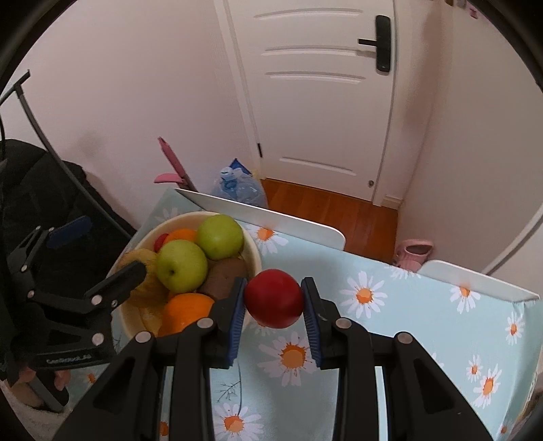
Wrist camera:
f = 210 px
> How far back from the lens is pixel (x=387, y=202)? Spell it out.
forty-five inches
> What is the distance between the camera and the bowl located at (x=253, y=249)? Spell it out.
nine inches
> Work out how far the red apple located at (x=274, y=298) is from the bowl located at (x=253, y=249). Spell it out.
five inches
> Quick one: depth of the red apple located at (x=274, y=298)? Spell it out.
four inches
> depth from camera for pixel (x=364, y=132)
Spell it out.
thirty-five inches
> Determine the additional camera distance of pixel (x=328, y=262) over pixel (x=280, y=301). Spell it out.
five inches
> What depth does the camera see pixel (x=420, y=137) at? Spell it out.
twenty-nine inches
